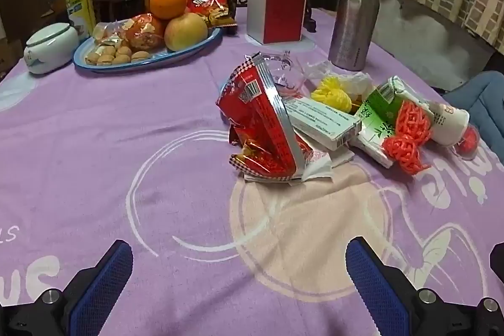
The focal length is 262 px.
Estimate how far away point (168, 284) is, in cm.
18.0
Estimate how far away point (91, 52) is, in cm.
44.0
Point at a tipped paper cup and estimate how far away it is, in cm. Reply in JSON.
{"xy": [446, 121], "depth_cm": 24.4}
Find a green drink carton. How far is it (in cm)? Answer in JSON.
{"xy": [381, 110], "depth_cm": 28.5}
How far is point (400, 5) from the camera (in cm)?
102.8
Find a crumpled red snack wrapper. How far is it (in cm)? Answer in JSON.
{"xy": [265, 121], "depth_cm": 22.3}
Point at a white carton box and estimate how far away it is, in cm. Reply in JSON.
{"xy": [322, 121], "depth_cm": 25.9}
